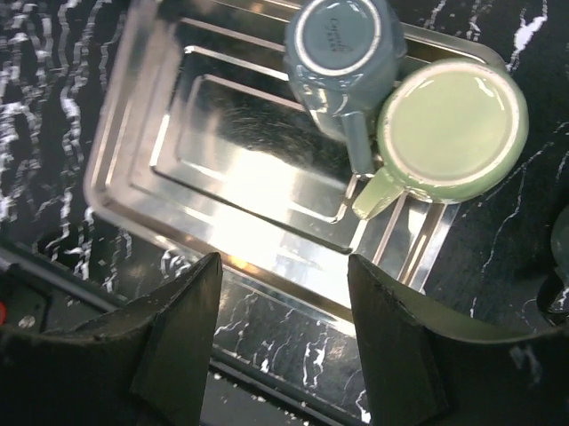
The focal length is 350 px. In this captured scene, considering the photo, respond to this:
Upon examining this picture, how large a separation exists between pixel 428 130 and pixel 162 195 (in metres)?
0.262

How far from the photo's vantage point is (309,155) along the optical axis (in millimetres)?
315

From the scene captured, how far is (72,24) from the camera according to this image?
367 millimetres

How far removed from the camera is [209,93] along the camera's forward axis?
1.096 ft

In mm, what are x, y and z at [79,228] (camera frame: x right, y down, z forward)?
(-233, 13, 386)

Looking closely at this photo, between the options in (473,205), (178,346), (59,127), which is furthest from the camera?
(59,127)

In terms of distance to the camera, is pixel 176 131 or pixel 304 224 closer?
pixel 304 224

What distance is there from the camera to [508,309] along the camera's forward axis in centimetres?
28.3

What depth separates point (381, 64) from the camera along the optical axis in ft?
0.619

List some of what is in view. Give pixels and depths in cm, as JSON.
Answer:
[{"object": "grey-blue mug", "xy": [342, 53], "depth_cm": 19.3}, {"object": "steel tray", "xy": [151, 169], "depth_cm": 35.6}, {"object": "pale green mug", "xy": [453, 120], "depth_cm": 19.6}]

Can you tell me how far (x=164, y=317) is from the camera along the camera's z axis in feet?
0.269

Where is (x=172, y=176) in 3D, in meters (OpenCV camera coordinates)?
(-0.116, -0.041, 0.350)

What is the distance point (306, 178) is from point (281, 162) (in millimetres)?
28

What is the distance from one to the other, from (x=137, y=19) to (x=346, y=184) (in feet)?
0.853

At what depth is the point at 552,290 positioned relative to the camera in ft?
0.900

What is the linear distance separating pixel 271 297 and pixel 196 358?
9.02 inches

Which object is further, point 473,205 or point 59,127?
point 59,127

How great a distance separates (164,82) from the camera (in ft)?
1.131
